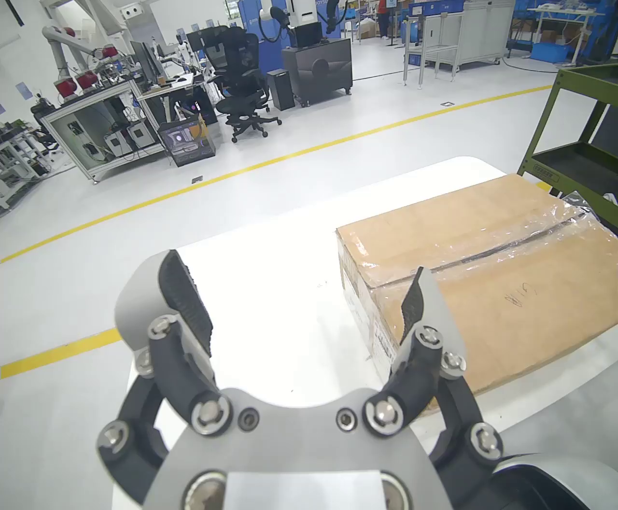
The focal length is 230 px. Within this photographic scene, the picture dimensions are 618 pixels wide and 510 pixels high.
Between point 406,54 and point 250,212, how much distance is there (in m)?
3.326

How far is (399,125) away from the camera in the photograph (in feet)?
7.832

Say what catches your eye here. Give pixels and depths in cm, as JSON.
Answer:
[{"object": "black office chair", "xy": [241, 92], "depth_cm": 284.8}, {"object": "black cabinet", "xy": [315, 70], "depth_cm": 306.9}, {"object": "metal-framed bench", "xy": [95, 131], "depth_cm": 265.3}]

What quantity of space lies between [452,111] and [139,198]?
11.375 feet

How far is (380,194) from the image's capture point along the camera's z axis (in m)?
0.638

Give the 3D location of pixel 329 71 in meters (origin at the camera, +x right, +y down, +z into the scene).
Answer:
(0.386, -2.603, 3.114)

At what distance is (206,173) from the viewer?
94.49 inches

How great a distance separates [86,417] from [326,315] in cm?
132.6

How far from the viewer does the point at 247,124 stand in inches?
111.92

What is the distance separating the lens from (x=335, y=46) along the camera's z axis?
295.5 centimetres

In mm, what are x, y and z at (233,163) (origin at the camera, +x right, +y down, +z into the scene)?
(-726, -1007, 2444)

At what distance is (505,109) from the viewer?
227.5 cm

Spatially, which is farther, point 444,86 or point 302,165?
point 444,86

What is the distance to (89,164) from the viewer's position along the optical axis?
2740mm

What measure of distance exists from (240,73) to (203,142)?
104.0 cm

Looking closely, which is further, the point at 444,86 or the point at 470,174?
the point at 444,86

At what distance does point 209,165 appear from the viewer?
2516 millimetres

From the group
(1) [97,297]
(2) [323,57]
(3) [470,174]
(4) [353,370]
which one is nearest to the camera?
(4) [353,370]
